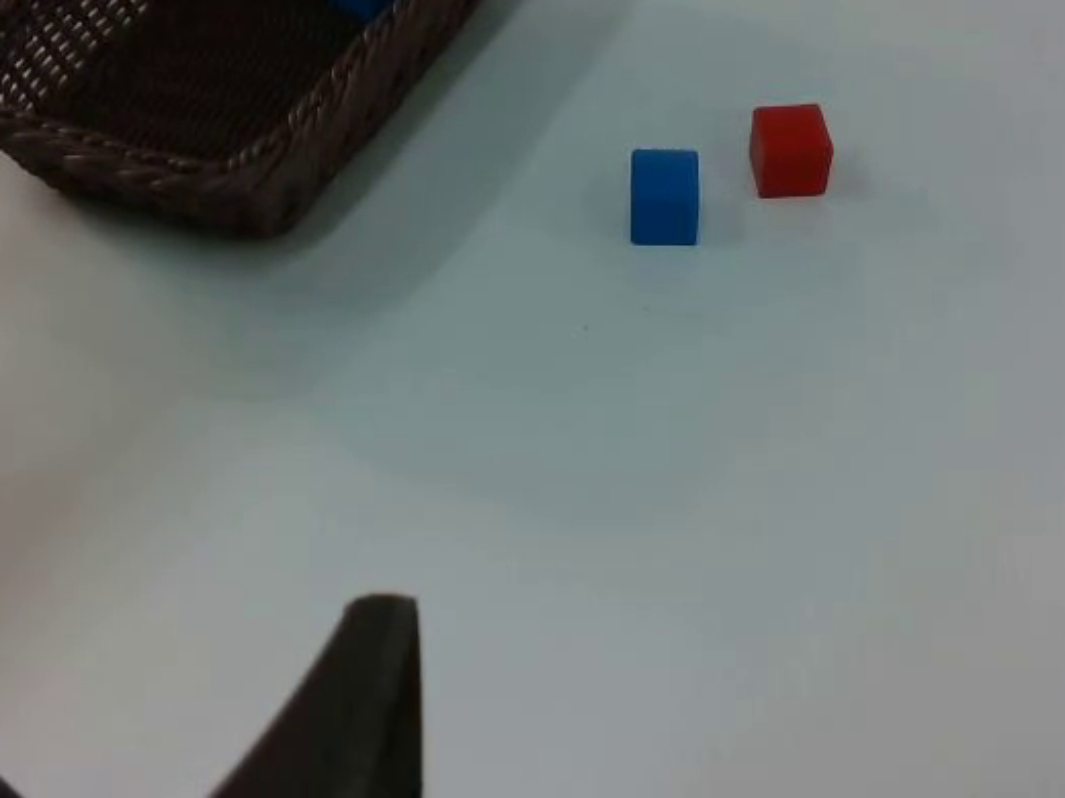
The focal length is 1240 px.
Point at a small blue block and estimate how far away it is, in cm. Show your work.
Position in the image: (666, 174)
Edges: (665, 150), (665, 244)
Span in the image = 244 − 150 = 94 px
True span ≈ 4.0 cm
Distance = focal length × true span ÷ span in the image = 1240 × 4.0 ÷ 94 = 52.8 cm
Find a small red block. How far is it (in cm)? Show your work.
Position in the image: (789, 134)
Edges: (789, 108), (794, 195)
Span in the image = √((794 − 789)² + (195 − 108)²) = 87 px
True span ≈ 3.8 cm
Distance = focal length × true span ÷ span in the image = 1240 × 3.8 ÷ 87 = 54.2 cm
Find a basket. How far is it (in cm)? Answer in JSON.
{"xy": [160, 66], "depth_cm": 62.1}
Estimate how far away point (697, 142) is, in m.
0.580
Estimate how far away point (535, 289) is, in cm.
52.5
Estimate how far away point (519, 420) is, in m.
0.481
